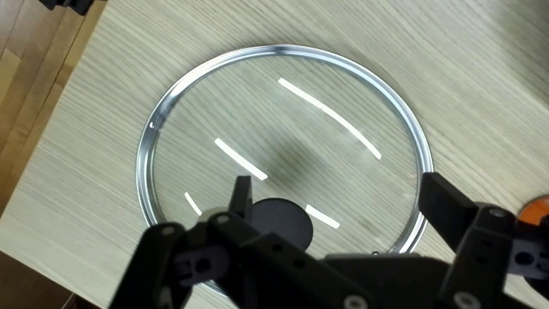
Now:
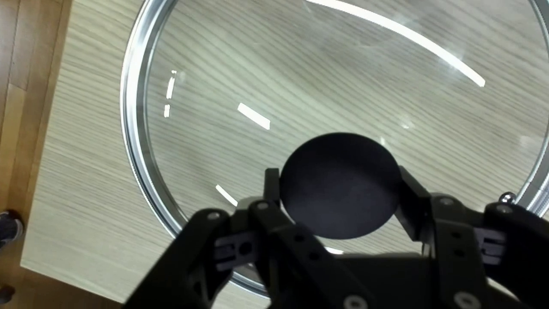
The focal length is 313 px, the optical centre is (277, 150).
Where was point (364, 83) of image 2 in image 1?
[322, 150]
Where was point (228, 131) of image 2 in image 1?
[202, 165]
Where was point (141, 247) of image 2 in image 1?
[105, 248]
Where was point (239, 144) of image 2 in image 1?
[209, 178]
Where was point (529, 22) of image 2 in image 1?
[458, 132]
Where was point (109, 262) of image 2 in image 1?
[72, 255]
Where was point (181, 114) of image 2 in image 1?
[164, 143]
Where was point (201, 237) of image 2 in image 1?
on the gripper
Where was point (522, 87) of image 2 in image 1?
hidden
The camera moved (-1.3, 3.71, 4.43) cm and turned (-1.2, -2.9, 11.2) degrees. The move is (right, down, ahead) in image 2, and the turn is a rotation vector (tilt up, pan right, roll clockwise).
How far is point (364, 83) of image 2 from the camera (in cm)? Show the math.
Match in image 1: (322, 150)
Lens distortion: small
Without the rotation = (322, 150) rotated by (1.2, 2.9, -11.2) degrees = (337, 133)
Disparity in y = 133 - 83 = 50 px
Pixels from centre = 133 - 150 = -17 px
Depth = (focal length * move down - pixels from centre * move ahead) / disparity = (313 * 3.71 - (-17) * 4.43) / 50 = (1161.23 - (-75.31)) / 50 = 1236.54 / 50 = 24.7 cm
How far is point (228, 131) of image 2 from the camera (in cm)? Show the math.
Match in image 1: (202, 165)
Lens distortion: small
Without the rotation = (202, 165) rotated by (1.2, 2.9, -11.2) degrees = (222, 171)
Disparity in y = 171 - 131 = 40 px
Pixels from centre = 171 - 150 = 21 px
Depth = (focal length * move down - pixels from centre * move ahead) / disparity = (313 * 3.71 - 21 * 4.43) / 40 = (1161.23 - 93.03) / 40 = 1068.2 / 40 = 26.7 cm
